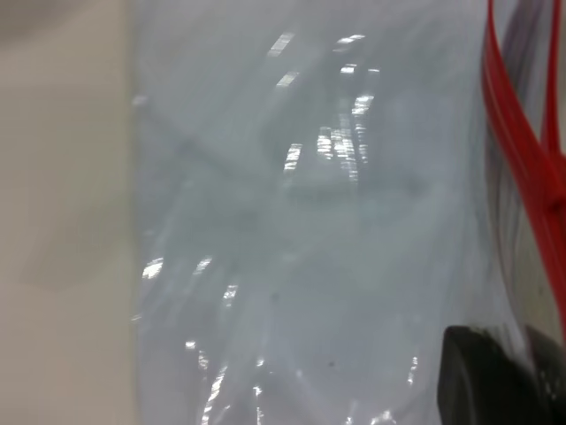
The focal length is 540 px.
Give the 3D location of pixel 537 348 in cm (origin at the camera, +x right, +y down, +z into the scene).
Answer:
(5.5, 2.8, 11.6)

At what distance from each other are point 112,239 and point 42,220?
0.169 ft

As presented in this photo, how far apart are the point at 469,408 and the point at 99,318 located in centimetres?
22.3

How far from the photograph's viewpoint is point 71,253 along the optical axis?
0.295 m

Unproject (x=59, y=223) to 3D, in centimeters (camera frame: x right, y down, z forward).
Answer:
(-12.2, 0.4, 30.3)

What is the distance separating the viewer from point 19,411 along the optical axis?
0.279 meters

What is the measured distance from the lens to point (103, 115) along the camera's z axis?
0.315 meters

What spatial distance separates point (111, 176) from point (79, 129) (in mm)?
43

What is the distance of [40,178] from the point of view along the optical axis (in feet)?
1.041

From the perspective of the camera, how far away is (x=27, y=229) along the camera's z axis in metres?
0.313

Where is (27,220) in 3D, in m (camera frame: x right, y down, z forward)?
(-0.145, 0.002, 0.314)

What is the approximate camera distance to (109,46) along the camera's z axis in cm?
33.3

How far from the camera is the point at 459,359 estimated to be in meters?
0.109

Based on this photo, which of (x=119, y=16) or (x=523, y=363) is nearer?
(x=523, y=363)

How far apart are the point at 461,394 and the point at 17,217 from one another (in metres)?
0.291

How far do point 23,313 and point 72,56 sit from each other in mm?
160

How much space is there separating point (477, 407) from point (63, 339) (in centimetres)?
24.1

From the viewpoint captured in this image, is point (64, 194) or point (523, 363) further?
point (64, 194)

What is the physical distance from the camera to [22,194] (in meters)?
0.322

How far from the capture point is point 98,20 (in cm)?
34.3

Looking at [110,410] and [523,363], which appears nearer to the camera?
[523,363]
